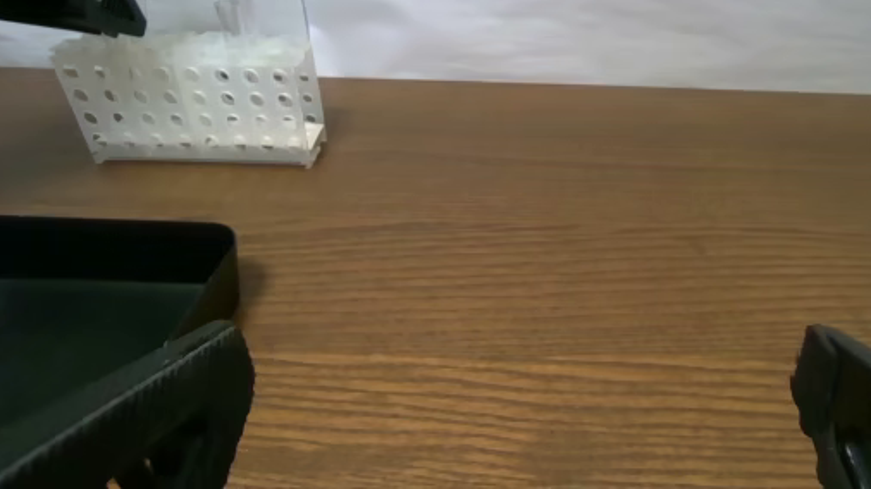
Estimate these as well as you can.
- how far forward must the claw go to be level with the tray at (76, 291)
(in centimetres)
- The forward offset of the tray at (76, 291) from the gripper's fingertips along the gripper's pointing direction is 18.5cm.
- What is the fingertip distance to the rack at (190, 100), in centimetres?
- The rack at (190, 100) is located 42.8cm from the end effector's fingertips.
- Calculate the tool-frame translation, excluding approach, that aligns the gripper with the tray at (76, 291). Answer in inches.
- The sideways and vertical offset from the gripper's axis to the tray at (76, 291) is 10.6in to the left and 5.5in down.
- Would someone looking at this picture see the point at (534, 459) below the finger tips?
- Yes.
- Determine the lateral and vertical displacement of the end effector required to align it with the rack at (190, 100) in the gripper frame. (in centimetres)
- The in-plane displacement from the gripper axis to the rack at (190, 100) amounts to 26.0cm to the left and 7.4cm down.
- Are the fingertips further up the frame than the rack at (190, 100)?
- No.
